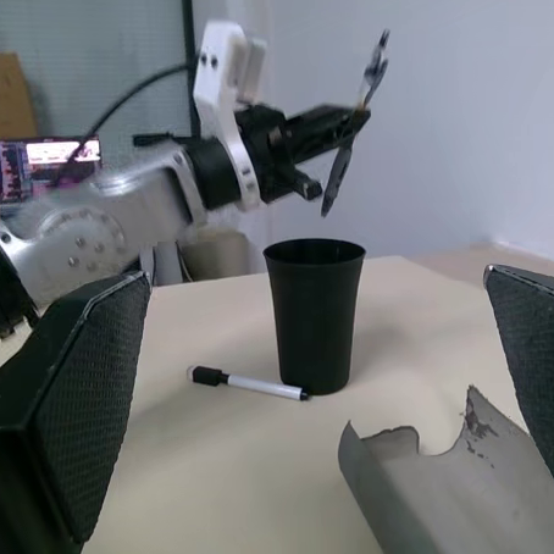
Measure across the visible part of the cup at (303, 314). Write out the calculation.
Real size ≈ 6.3 cm
Opposite edges: (274, 310), (353, 321)
Apparent size = √((353 - 274)² + (321 - 310)²) = 80 px
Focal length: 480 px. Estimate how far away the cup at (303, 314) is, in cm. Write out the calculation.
Distance from the camera = focal length · real size / apparent size = 480 · 6.3 / 80 = 37.8 cm
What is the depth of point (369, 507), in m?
0.258
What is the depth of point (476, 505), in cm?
26.4
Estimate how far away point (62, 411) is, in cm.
6.3
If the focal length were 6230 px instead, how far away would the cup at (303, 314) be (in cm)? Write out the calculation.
Distance from the camera = focal length · real size / apparent size = 6230 · 6.3 / 80 = 490.6 cm
